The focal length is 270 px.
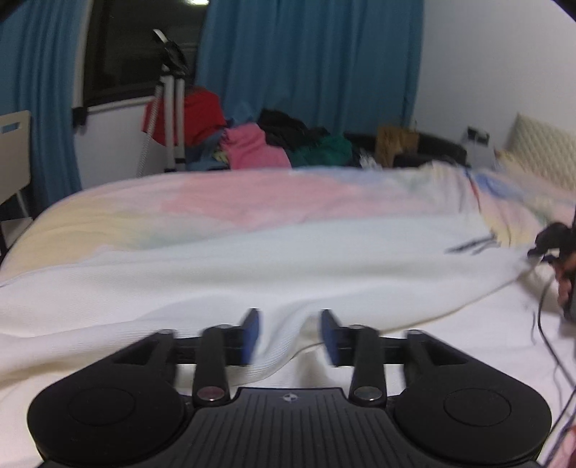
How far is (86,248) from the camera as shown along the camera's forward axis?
30.2 cm

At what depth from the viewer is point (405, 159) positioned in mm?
1131

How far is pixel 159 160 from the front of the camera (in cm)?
138.4

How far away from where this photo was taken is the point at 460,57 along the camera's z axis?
3.718ft

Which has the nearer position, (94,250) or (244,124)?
(94,250)

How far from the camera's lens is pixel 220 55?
1159 mm

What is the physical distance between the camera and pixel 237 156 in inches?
47.52

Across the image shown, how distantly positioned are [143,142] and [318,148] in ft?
3.42

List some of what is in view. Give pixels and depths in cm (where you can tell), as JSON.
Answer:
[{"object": "white ribbed garment", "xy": [216, 281]}, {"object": "pastel bedspread", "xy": [252, 202], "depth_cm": 45.7}]

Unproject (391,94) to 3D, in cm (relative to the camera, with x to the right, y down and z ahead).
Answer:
(71.5, -110.7, 153.9)

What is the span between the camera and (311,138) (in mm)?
1238

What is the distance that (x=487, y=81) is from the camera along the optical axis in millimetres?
1051

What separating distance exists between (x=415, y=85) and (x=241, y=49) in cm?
122.5

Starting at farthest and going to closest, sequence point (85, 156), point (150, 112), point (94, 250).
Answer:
point (85, 156) > point (150, 112) > point (94, 250)

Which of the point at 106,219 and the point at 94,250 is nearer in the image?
the point at 94,250

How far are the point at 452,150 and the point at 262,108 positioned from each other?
1.21 meters

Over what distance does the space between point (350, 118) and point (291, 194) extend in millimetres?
1377

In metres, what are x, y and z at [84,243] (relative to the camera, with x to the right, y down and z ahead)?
(-0.302, -0.013, 0.310)
